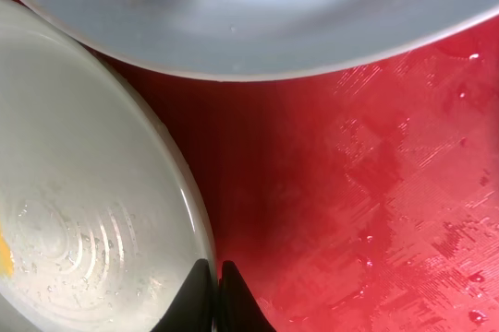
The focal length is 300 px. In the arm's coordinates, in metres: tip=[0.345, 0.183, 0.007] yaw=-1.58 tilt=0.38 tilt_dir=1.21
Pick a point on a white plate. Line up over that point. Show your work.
White plate: at (47, 152)
Spot straight below the gripper: (226, 253)
Gap right in the picture ≈ -0.074 m
Gap up in the picture ≈ 0.030 m
Picture right, in the arm's axes = (cos(yaw), sin(yaw)) = (cos(-1.58), sin(-1.58)) = (-0.009, -1.000)
Picture up, in the arm's axes = (-sin(yaw), cos(yaw)) = (1.000, -0.009)
Move = gap right × picture right + gap up × picture up = -0.074 × (-0.009, -1.000) + 0.030 × (1.000, -0.009) = (0.031, 0.074) m
Target = tip + move = (0.345, 0.183) + (0.031, 0.074) = (0.376, 0.257) m
Length of the move = √(0.031² + 0.074²) = 0.080 m
Lined up to begin with (within 0.02 m)? 0.080 ≥ 0.02, so no
